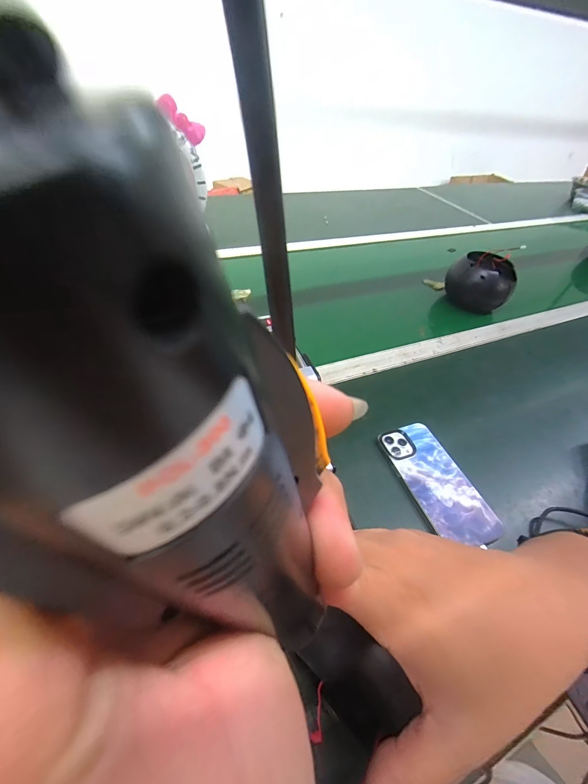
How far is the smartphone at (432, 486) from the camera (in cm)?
40.3
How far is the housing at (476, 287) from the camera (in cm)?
67.0
